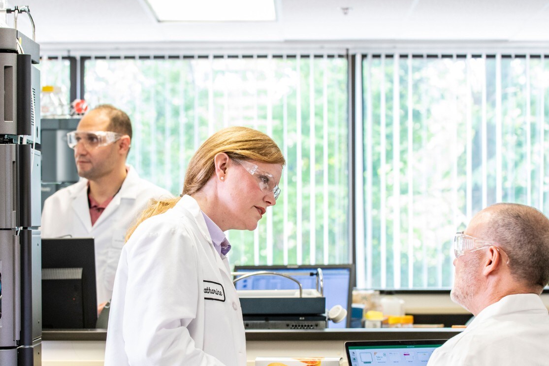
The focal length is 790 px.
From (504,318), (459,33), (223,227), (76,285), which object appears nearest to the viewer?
(504,318)

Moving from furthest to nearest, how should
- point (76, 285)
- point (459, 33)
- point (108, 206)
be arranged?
point (459, 33) → point (108, 206) → point (76, 285)

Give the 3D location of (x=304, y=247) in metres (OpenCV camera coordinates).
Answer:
(0.21, 0.46, 5.62)

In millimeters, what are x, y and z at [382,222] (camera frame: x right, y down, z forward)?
(767, 286, 5636)

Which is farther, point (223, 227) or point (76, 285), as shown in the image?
point (76, 285)

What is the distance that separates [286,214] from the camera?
221 inches

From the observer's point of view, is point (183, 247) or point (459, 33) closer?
point (183, 247)

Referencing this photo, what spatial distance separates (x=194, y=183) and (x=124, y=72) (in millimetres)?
4068

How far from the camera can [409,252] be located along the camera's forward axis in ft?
18.4

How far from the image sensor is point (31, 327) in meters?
1.77

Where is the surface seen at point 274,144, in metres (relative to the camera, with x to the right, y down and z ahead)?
(0.00, -0.09, 1.81)

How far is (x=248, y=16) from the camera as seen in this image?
16.1 feet

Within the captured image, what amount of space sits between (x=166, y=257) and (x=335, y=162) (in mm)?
4162

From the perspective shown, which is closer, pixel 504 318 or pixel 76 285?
pixel 504 318

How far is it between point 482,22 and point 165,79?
219cm

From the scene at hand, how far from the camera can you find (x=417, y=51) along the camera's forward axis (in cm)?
569

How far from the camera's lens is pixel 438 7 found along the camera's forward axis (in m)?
4.79

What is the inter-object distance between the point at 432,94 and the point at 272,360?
3.97 m

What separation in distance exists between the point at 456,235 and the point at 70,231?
2.27 meters

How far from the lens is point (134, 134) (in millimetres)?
5607

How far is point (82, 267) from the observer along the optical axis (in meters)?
2.38

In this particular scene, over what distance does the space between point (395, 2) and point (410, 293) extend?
197 centimetres

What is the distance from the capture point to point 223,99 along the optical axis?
18.5 ft
